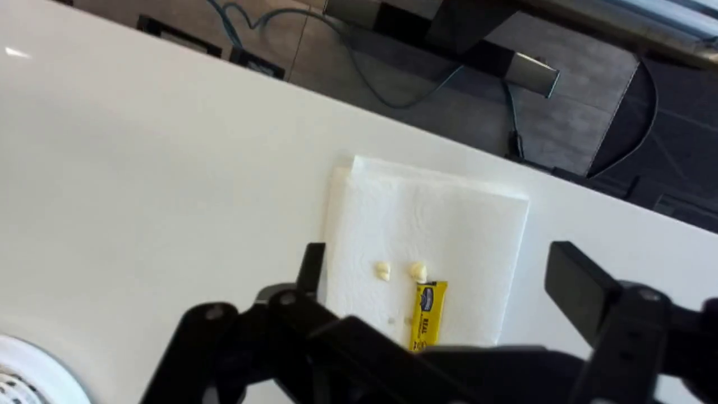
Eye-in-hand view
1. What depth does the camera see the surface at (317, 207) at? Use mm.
The camera is 387 mm from the surface at (317, 207).
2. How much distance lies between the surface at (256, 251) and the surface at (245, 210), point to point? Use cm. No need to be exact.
About 4 cm apart.
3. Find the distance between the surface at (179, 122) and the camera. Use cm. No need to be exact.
That's 38 cm.
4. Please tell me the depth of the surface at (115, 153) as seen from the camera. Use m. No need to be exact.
The camera is 0.39 m from the surface at (115, 153).
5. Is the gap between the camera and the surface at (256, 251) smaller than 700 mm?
Yes.
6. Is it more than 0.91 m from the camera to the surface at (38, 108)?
No.
